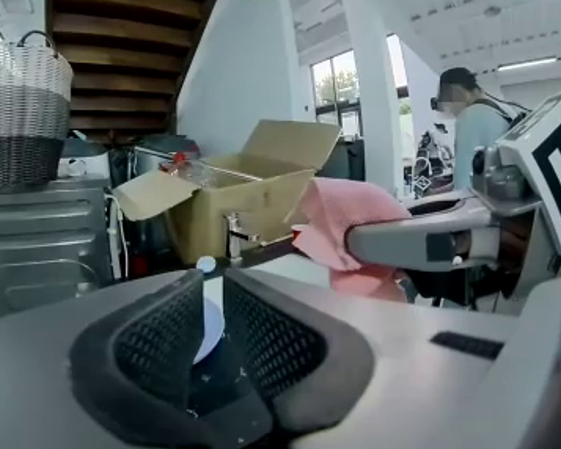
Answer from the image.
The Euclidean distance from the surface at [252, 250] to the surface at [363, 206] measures 2.5 ft.
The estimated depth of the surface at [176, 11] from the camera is 3.9 ft.
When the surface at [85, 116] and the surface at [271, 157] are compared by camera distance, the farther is the surface at [85, 116].
